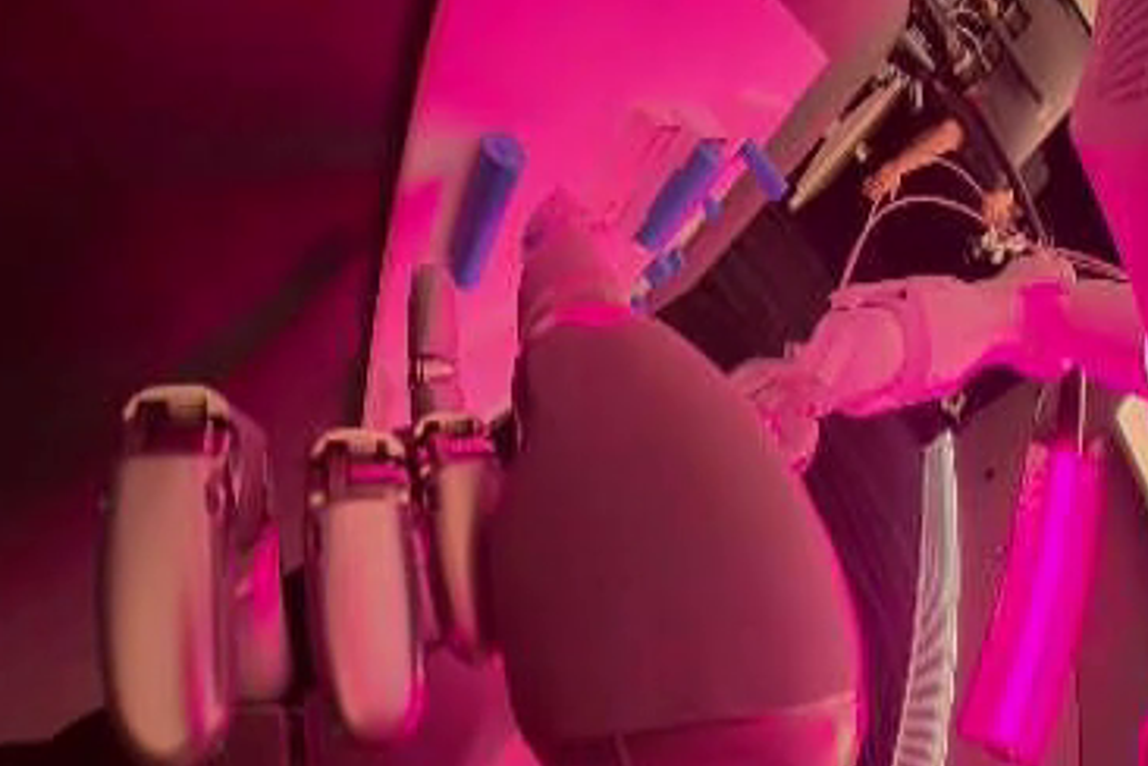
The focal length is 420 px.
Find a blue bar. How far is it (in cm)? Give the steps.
Position in the image: (688, 183)
Endpoints: (641, 244), (720, 142)
Apparent size = sqrt((720 - 641)^2 + (244 - 142)^2) = 129 px
True size ≈ 6.4 cm
Depth = focal length * true size / apparent size = 420 * 6.4 / 129 = 20.8 cm
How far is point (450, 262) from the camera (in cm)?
15.6
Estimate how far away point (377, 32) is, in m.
0.080
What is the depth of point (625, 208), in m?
0.208
